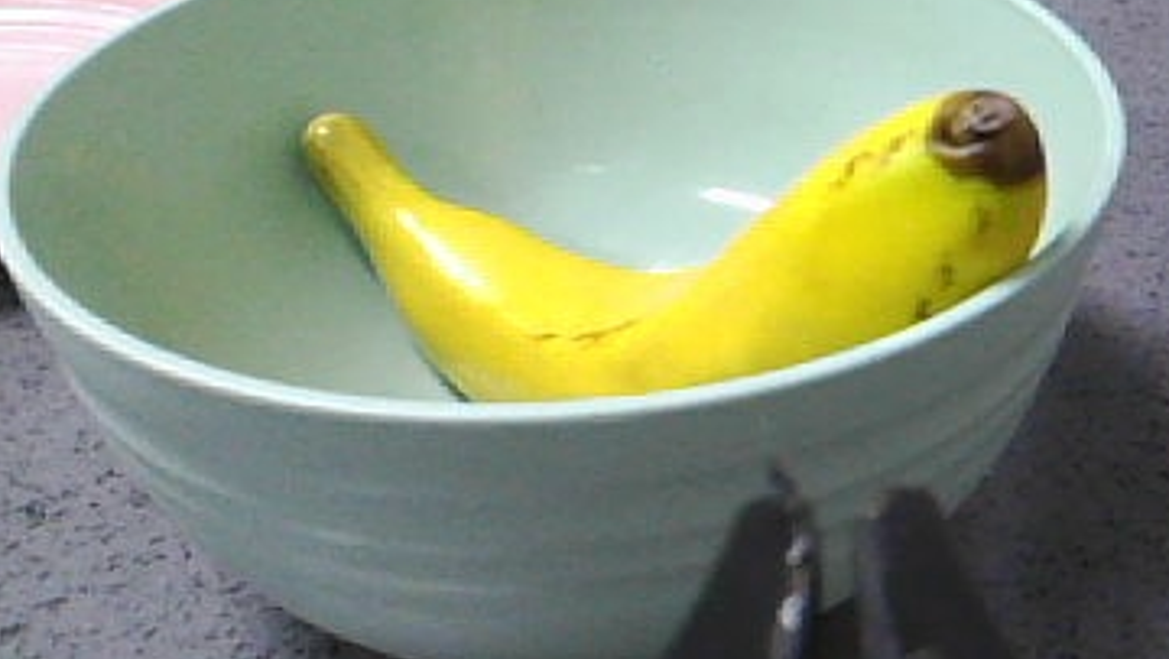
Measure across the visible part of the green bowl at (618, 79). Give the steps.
Real size ≈ 15.4 cm
Edges: (24, 293), (1076, 293)
Apparent size = 1076 - 24 = 1052 px
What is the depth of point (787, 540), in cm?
10.3
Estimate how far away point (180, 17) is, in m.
0.326
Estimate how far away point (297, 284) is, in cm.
33.6
